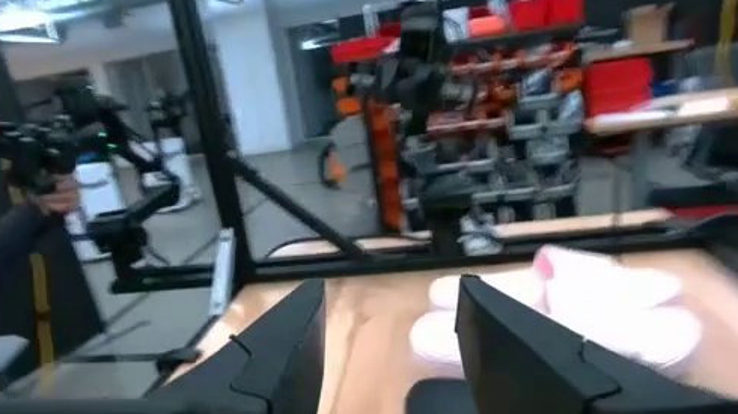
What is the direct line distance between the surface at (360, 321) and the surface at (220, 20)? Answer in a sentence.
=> The distance from the surface at (360, 321) to the surface at (220, 20) is 563.5 centimeters.
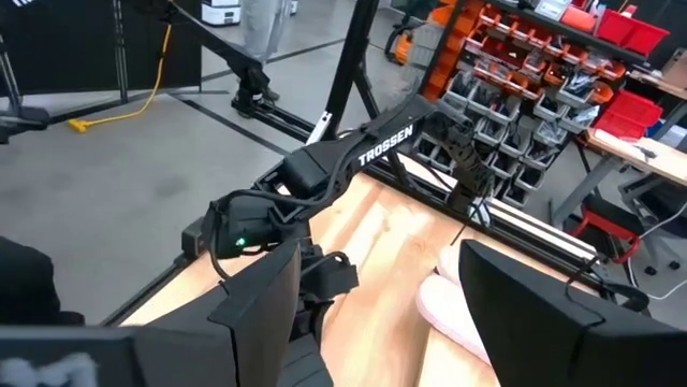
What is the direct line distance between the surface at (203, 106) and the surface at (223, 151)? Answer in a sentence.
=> The distance from the surface at (203, 106) to the surface at (223, 151) is 53.1 centimeters.
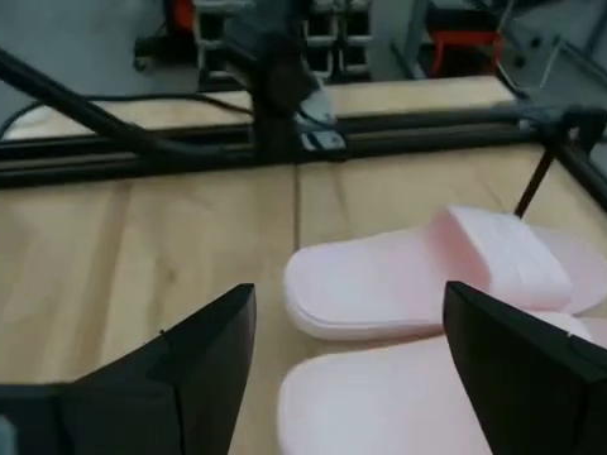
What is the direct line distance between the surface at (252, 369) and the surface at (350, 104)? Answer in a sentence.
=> The distance from the surface at (252, 369) to the surface at (350, 104) is 40.4 centimeters.
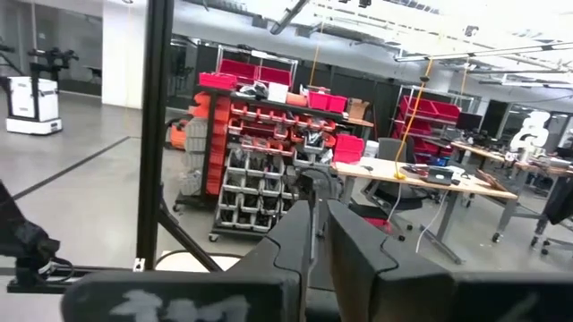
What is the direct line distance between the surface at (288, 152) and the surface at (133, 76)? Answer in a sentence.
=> The distance from the surface at (288, 152) to the surface at (133, 76) is 426.1 centimeters.
